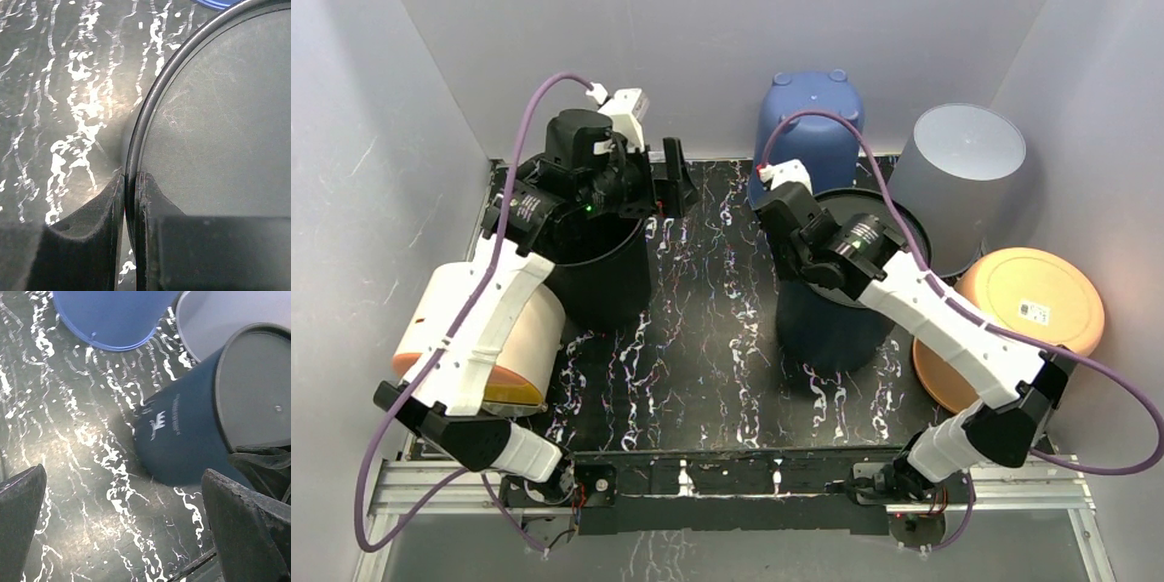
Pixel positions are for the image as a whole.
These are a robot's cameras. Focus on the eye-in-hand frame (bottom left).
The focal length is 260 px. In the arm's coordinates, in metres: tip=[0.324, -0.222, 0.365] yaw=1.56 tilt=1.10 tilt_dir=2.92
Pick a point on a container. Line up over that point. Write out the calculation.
Container: pixel (188, 430)
Going straight down, the gripper lands at: (51, 482)
Gap right in the picture ~ 0.166 m
Gap up in the picture ~ 0.072 m
Picture right, in the arm's axes = (cos(yaw), sin(yaw)) = (cos(1.56), sin(1.56)) = (0.011, 1.000)
Picture up, in the arm's axes = (-sin(yaw), cos(yaw)) = (-1.000, 0.011)
Move = gap right * picture right + gap up * picture up = 0.166 * (0.011, 1.000) + 0.072 * (-1.000, 0.011) = (-0.070, 0.167) m
Target = tip + move = (0.324, -0.222) + (-0.070, 0.167) = (0.254, -0.055) m
Distance to move = sqrt((-0.070)**2 + 0.167**2) = 0.181 m
Lined up already (within 0.02 m)? 0.181 >= 0.02, so no
